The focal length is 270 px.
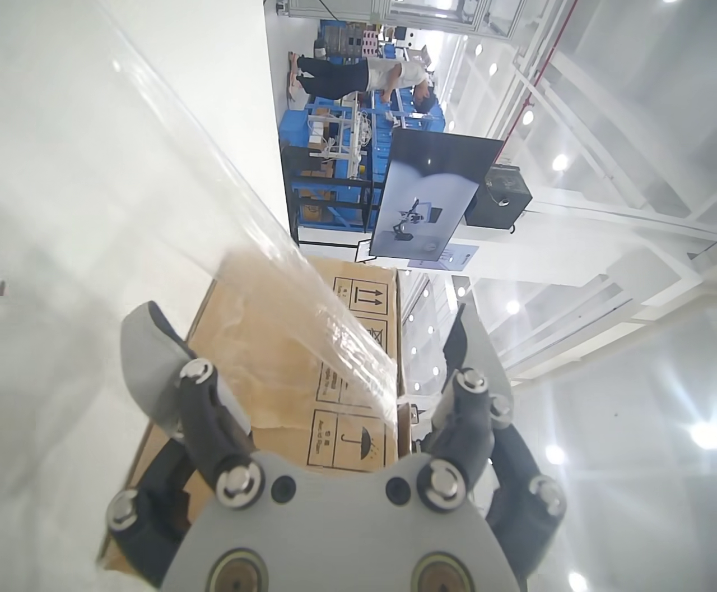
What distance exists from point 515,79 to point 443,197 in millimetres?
3579

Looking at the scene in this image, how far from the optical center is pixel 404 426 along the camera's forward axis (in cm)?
17.7

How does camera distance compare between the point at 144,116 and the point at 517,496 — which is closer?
the point at 517,496

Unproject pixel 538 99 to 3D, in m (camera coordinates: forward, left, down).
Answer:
(3.963, -3.081, -3.175)

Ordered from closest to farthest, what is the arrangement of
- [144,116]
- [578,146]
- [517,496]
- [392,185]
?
1. [517,496]
2. [144,116]
3. [392,185]
4. [578,146]

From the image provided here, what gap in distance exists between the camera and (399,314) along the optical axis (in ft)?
0.738

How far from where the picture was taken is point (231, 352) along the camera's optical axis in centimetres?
19.4

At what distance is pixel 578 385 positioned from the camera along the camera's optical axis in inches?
156.38

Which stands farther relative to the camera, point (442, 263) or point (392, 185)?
point (442, 263)

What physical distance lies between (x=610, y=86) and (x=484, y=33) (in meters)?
2.250

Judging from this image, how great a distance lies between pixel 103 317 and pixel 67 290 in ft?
0.077

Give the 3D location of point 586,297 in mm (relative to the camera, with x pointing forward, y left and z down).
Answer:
(3820, -3629, -50)

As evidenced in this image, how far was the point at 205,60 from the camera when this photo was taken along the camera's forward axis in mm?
175

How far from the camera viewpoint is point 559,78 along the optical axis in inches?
146.85

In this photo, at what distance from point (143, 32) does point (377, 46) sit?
543.0 cm

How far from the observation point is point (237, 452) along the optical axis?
65mm

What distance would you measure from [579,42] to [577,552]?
22.671 ft

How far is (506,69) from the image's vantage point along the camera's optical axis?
4.138 m

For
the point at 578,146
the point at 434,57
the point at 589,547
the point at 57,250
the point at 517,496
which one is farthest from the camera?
the point at 434,57

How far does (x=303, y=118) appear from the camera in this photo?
277.6 cm

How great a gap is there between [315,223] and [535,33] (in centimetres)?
408.8

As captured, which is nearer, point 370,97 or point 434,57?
point 370,97

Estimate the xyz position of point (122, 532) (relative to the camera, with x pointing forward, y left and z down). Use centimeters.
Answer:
(5.6, 5.1, 5.3)
